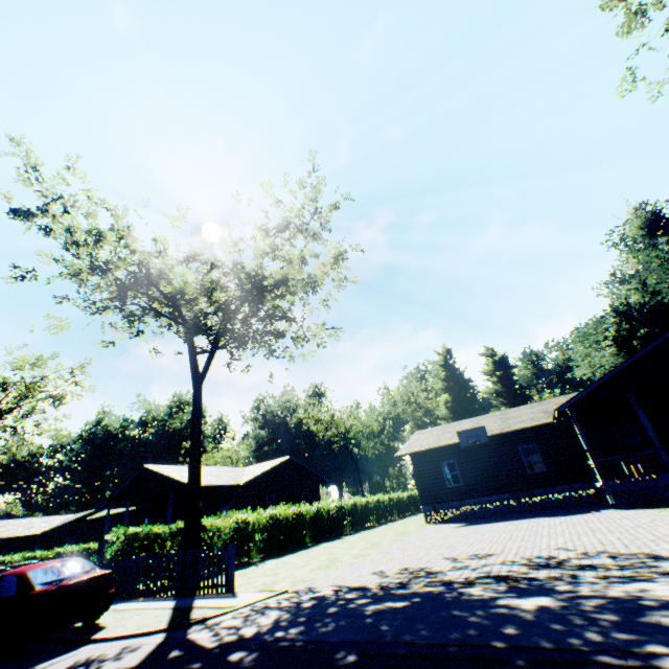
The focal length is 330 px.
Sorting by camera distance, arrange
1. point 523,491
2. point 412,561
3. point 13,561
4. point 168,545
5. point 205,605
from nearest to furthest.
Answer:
point 205,605, point 412,561, point 168,545, point 523,491, point 13,561

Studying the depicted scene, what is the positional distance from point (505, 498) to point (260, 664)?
20.4 meters

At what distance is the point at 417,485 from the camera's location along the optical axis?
919 inches

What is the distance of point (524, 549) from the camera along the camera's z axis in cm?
957

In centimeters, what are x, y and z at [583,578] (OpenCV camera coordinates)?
(461, 452, 619)

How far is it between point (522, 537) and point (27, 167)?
2476 cm

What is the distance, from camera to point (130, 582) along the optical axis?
475 inches

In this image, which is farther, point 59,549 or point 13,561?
point 59,549

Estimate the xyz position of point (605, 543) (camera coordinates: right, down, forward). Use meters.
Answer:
(7.07, 5.44, 8.72)

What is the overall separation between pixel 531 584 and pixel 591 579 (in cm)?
101

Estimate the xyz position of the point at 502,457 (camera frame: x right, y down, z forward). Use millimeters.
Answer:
(10697, 7831, 21328)

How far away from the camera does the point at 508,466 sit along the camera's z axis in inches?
826

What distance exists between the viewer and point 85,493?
79.2 m

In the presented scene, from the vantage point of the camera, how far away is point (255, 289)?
16109mm

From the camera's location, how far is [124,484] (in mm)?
25625

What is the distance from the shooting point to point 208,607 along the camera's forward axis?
823 centimetres

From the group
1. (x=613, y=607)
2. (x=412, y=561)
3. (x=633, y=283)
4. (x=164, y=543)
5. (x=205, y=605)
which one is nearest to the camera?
(x=613, y=607)

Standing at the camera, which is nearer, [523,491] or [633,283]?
[523,491]

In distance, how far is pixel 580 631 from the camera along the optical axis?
4.11 m

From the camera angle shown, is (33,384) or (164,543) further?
(33,384)

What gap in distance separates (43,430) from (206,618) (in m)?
41.0

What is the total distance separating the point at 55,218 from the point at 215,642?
1720cm

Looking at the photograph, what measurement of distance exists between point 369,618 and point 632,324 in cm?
3797
